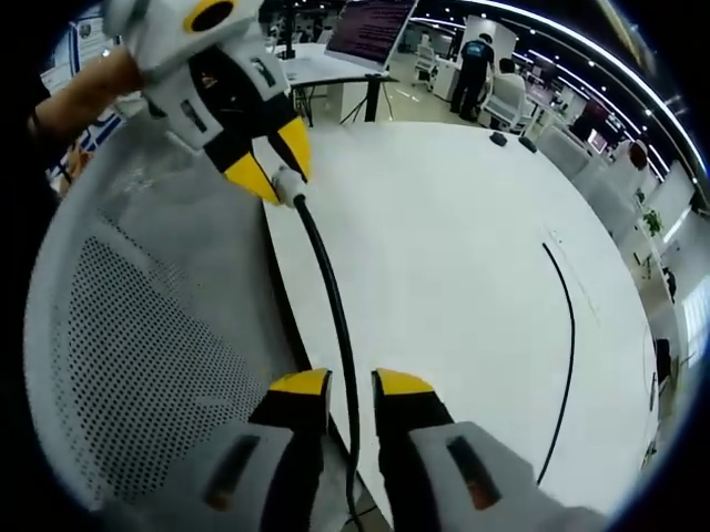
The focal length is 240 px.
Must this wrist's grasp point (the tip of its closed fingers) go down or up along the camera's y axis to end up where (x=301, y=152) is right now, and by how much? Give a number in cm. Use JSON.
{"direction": "up", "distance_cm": 14.2}

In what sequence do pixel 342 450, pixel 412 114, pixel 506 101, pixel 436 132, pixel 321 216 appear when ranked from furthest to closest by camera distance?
pixel 412 114 → pixel 506 101 → pixel 436 132 → pixel 321 216 → pixel 342 450

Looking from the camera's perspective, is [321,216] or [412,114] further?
[412,114]

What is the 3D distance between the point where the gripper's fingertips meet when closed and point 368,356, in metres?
0.12

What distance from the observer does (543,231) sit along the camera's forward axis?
40.3 centimetres

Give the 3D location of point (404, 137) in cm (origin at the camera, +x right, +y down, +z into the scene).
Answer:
(12.2, -32.5, 50.8)

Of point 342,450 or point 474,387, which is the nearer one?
point 342,450

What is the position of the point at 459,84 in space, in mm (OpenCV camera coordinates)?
(1578, -2783, 2449)

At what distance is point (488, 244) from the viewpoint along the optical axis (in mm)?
351

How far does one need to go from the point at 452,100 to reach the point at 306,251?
3948 millimetres

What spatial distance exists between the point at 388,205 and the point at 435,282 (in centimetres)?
14.6

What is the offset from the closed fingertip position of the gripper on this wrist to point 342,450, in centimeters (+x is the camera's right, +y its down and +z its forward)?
(-1.7, 12.6, 6.3)

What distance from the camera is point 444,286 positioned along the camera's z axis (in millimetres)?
299

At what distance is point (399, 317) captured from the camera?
0.27 meters

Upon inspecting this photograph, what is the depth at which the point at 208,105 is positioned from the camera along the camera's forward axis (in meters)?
0.09

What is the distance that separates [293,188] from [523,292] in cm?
36.6

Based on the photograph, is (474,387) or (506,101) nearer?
(474,387)

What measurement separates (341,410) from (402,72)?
562.0 centimetres

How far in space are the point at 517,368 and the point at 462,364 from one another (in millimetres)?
96

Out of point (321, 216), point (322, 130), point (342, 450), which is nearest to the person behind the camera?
point (342, 450)

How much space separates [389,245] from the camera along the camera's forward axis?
323 mm

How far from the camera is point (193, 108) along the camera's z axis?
85 mm

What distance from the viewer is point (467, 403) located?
0.22 meters

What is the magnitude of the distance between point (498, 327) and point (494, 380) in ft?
0.25

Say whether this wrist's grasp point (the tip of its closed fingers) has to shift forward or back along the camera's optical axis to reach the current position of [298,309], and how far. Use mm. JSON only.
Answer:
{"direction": "forward", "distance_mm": 135}

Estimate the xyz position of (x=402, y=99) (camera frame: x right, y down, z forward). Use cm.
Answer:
(70.3, -255.2, 279.5)

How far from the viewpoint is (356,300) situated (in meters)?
0.28
